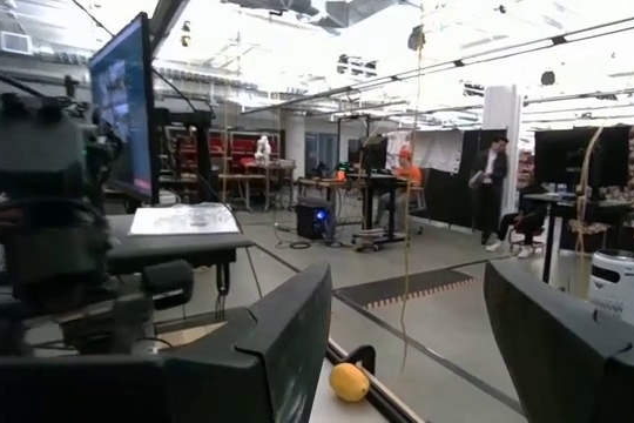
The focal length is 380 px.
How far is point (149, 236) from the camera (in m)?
1.000
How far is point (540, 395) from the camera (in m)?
0.078
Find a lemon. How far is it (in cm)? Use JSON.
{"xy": [349, 381], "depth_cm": 53.5}
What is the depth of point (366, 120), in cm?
555.7
